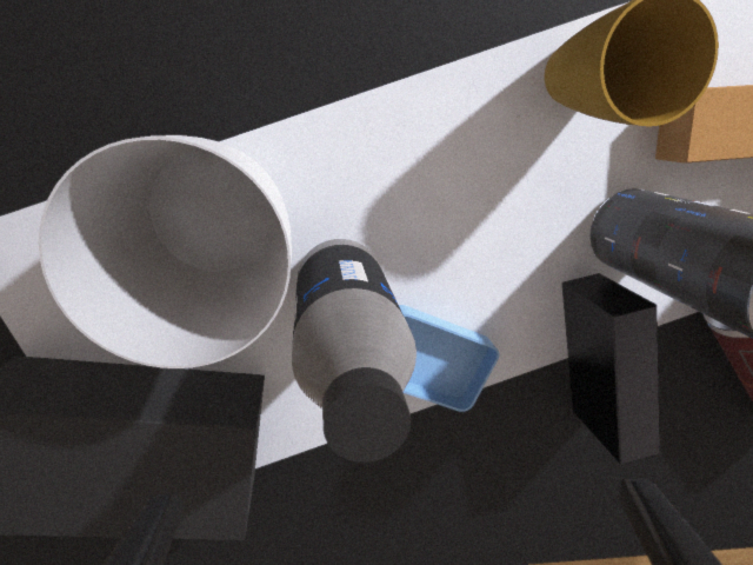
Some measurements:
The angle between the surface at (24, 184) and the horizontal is 0°.
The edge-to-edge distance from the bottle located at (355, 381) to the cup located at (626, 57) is 0.132 meters.
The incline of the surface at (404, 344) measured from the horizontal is 66°.
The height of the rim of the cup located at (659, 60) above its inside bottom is 0.072 meters.
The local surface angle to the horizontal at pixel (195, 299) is 83°.
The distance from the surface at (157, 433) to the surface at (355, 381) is 0.157 meters.
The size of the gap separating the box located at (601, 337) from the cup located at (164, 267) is 0.182 meters.
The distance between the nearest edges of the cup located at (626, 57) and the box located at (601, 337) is 0.102 meters.
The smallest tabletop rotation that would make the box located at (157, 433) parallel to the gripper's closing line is 12°.
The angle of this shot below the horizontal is 70°.
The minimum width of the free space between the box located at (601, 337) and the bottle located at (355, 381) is 0.123 meters.
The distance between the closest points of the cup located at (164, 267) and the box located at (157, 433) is 0.060 meters.
